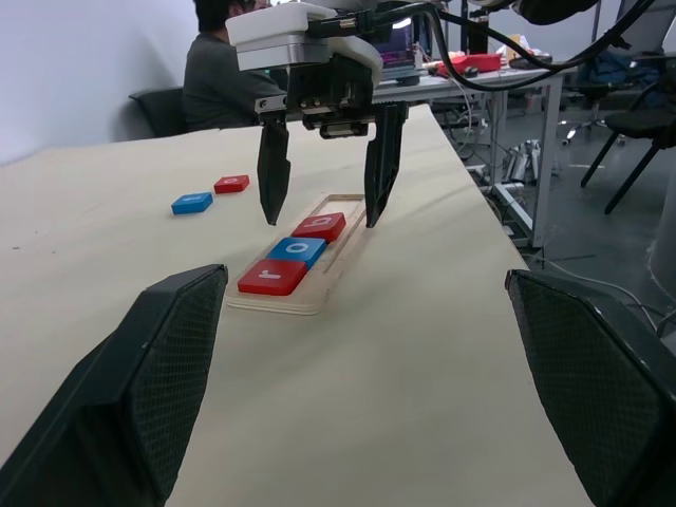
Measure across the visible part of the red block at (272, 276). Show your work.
True size ≈ 3.5 cm
Edge pixels: (245, 275), (301, 279)
Apparent size = √((301 − 245)² + (279 − 275)²) = 56 px
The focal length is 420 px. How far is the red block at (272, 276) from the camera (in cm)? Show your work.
Depth = focal length × true size / apparent size = 420 × 3.5 / 56 = 26.2 cm
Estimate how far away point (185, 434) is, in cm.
7.4
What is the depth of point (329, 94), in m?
0.235
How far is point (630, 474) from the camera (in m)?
0.061
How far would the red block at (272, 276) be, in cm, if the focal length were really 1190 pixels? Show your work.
Depth = focal length × true size / apparent size = 1190 × 3.5 / 56 = 74.4 cm
